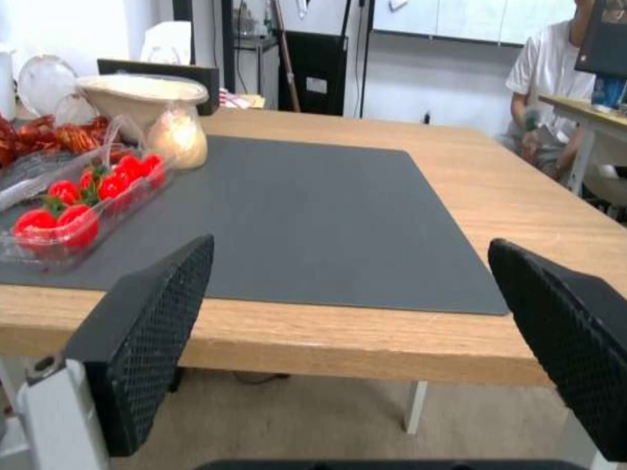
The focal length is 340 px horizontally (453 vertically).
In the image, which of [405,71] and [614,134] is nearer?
[614,134]

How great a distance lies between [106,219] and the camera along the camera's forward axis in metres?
0.308

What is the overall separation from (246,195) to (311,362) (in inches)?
9.07

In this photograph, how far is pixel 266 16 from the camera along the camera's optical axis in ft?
7.843

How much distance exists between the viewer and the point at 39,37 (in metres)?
0.752

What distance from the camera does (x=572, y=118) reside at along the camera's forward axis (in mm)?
1183

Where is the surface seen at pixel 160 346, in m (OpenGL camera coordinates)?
(-0.038, -0.021, -0.084)

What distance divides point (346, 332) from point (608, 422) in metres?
0.168

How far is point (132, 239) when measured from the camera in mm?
316

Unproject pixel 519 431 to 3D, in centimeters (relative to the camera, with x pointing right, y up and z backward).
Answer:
(68.0, -48.7, -108.7)

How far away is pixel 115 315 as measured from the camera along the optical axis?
0.076 metres

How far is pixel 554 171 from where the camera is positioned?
1623mm

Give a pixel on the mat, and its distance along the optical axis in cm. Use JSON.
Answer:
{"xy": [320, 215], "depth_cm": 37.9}

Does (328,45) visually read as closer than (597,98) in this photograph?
No

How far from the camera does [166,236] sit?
0.325 metres

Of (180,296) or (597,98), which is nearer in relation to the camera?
(180,296)

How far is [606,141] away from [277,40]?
199.2 centimetres

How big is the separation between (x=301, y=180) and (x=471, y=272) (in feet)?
0.799
